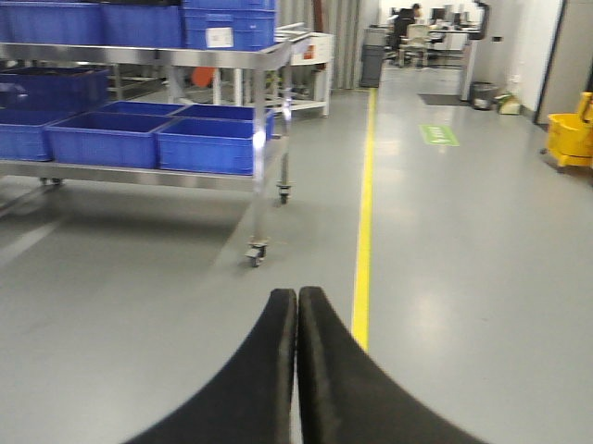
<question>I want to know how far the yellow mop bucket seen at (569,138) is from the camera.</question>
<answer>About 322.3 cm.</answer>
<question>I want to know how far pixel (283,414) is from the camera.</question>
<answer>About 6.6 cm.</answer>
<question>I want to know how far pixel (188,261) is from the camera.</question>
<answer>About 204.5 cm.</answer>
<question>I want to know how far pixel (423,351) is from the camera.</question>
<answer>About 149.5 cm.</answer>
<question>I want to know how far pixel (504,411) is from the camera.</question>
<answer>About 127.0 cm.</answer>
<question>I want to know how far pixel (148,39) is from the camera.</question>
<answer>About 189.5 cm.</answer>
